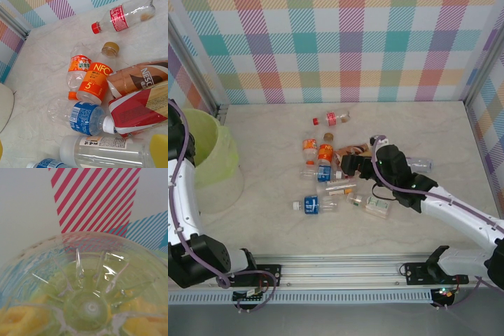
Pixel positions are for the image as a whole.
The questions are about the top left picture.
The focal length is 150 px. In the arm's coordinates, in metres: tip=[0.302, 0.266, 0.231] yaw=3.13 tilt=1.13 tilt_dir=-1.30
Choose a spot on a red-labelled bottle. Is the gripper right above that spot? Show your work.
Red-labelled bottle: at (120, 12)
Going straight down, the gripper lands at: (136, 167)
Offset right in the picture: about 0.044 m, after correcting for the viewing angle (in raw pixels, the point is left of the landing spot)
Offset up in the picture: about 0.334 m
Picture right, in the arm's axes = (cos(yaw), sin(yaw)) = (cos(3.13), sin(3.13)) = (-1.000, 0.012)
Picture up, in the arm's axes = (-sin(yaw), cos(yaw)) = (-0.012, -1.000)
Move = offset right * picture right + offset up * picture up = 0.044 * (-1.000, 0.012) + 0.334 * (-0.012, -1.000) = (-0.048, -0.333) m
Goal = tip + move = (0.302, 0.266) + (-0.048, -0.333) = (0.254, -0.067) m
Distance to move = sqrt((-0.048)^2 + (-0.333)^2) = 0.336 m
Lined up (within 0.02 m)? 0.336 >= 0.02, so no
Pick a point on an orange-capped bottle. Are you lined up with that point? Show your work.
Orange-capped bottle: at (80, 67)
Going straight down, the gripper lands at: (136, 167)
Offset right in the picture: about -0.079 m
Offset up in the picture: about 0.221 m
Picture right, in the arm's axes = (cos(yaw), sin(yaw)) = (cos(3.13), sin(3.13)) = (-1.000, 0.012)
Picture up, in the arm's axes = (-sin(yaw), cos(yaw)) = (-0.012, -1.000)
Move = offset right * picture right + offset up * picture up = -0.079 * (-1.000, 0.012) + 0.221 * (-0.012, -1.000) = (0.076, -0.222) m
Goal = tip + move = (0.302, 0.266) + (0.076, -0.222) = (0.378, 0.044) m
Distance to move = sqrt(0.076^2 + (-0.222)^2) = 0.235 m
Lined up (within 0.02 m)? 0.235 >= 0.02, so no
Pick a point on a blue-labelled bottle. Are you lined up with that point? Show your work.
Blue-labelled bottle: at (86, 116)
Going straight down, the gripper lands at: (136, 167)
Offset right in the picture: about -0.067 m
Offset up in the picture: about 0.086 m
Picture right, in the arm's axes = (cos(yaw), sin(yaw)) = (cos(3.13), sin(3.13)) = (-1.000, 0.012)
Picture up, in the arm's axes = (-sin(yaw), cos(yaw)) = (-0.012, -1.000)
Move = offset right * picture right + offset up * picture up = -0.067 * (-1.000, 0.012) + 0.086 * (-0.012, -1.000) = (0.066, -0.087) m
Goal = tip + move = (0.302, 0.266) + (0.066, -0.087) = (0.368, 0.179) m
Distance to move = sqrt(0.066^2 + (-0.087)^2) = 0.109 m
Lined up (within 0.02 m)? 0.109 >= 0.02, so no
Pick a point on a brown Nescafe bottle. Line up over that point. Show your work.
Brown Nescafe bottle: at (146, 78)
Going straight down, the gripper lands at: (136, 167)
Offset right in the picture: about 0.050 m
Offset up in the picture: about 0.134 m
Picture right, in the arm's axes = (cos(yaw), sin(yaw)) = (cos(3.13), sin(3.13)) = (-1.000, 0.012)
Picture up, in the arm's axes = (-sin(yaw), cos(yaw)) = (-0.012, -1.000)
Move = offset right * picture right + offset up * picture up = 0.050 * (-1.000, 0.012) + 0.134 * (-0.012, -1.000) = (-0.052, -0.133) m
Goal = tip + move = (0.302, 0.266) + (-0.052, -0.133) = (0.250, 0.133) m
Distance to move = sqrt((-0.052)^2 + (-0.133)^2) = 0.143 m
Already lined up (within 0.02 m)? 0.143 >= 0.02, so no
